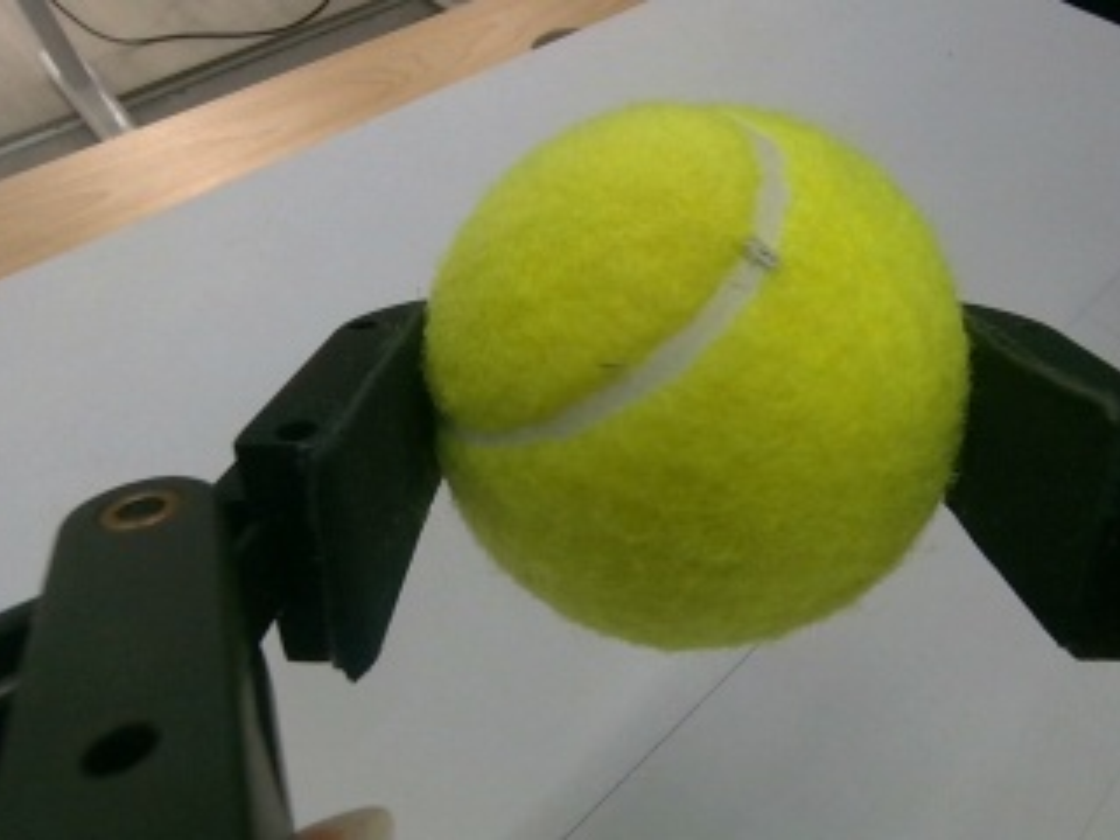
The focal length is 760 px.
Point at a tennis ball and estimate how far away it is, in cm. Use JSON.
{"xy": [694, 341], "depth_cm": 7.7}
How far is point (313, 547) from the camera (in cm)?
7.6
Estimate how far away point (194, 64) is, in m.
1.580
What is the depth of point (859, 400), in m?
0.080
